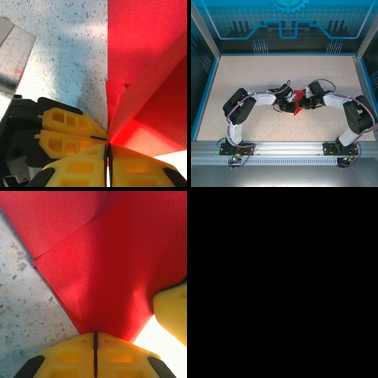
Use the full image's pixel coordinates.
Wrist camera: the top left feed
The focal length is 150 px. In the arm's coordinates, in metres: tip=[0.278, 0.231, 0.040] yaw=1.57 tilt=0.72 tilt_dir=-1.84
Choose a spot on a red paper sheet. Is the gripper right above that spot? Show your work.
Red paper sheet: pixel (167, 78)
Going straight down, the gripper lands at: (132, 133)
Offset right in the image ≈ 0.022 m
Offset up in the image ≈ 0.044 m
Image right, in the arm's axes = (cos(yaw), sin(yaw)) = (cos(1.57), sin(1.57)) = (0.001, 1.000)
Image up, in the arm's axes = (-sin(yaw), cos(yaw)) = (-1.000, 0.001)
Move = offset right · image right + offset up · image up = 0.022 · (0.001, 1.000) + 0.044 · (-1.000, 0.001) = (-0.044, 0.022) m
New position = tip + move = (0.278, 0.231) + (-0.044, 0.022) = (0.234, 0.253) m
Length of the move = √((-0.044)² + 0.022²) = 0.049 m
Lined up (within 0.02 m)? 0.049 ≥ 0.02, so no
